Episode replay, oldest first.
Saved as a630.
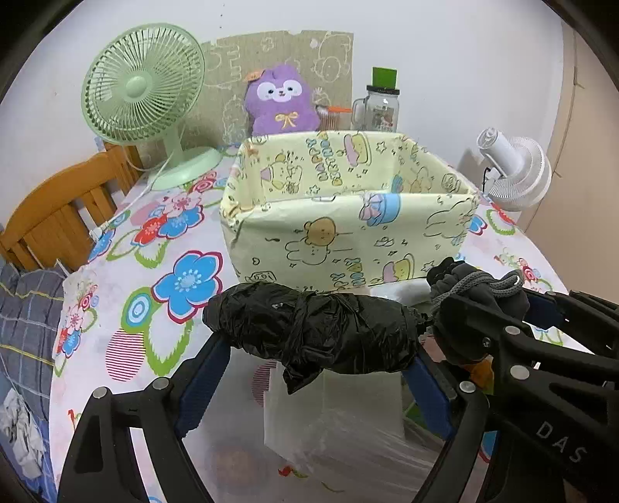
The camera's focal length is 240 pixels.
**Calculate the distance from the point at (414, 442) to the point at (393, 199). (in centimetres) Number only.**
15.7

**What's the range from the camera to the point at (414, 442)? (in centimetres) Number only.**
11.3

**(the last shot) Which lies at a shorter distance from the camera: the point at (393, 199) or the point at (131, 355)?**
point at (393, 199)

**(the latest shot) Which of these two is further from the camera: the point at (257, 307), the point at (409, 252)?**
point at (409, 252)

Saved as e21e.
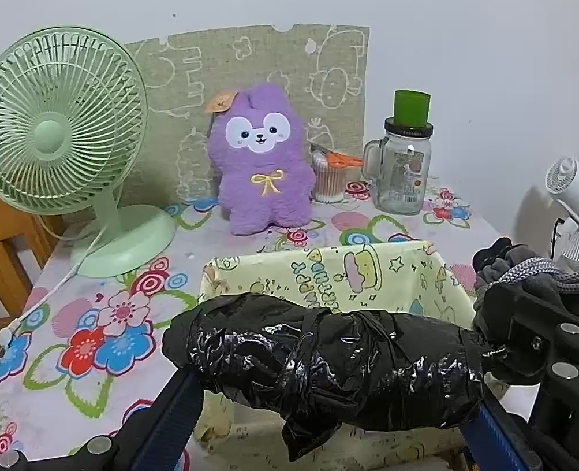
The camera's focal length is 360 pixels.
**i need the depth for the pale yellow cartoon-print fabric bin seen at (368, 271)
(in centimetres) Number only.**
29.7

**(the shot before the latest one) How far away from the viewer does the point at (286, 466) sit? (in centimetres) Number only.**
11.9

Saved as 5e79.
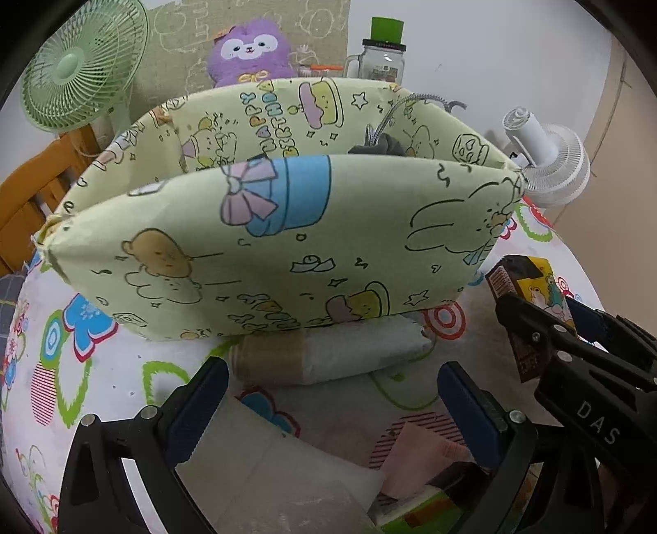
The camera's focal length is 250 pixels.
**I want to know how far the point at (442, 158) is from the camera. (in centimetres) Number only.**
11.5

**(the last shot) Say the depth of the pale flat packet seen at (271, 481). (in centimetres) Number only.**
9.1

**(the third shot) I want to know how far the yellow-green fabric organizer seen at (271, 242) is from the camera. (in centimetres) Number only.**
7.0

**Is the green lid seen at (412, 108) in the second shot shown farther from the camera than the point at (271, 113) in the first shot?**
Yes

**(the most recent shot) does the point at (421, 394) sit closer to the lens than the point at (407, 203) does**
No

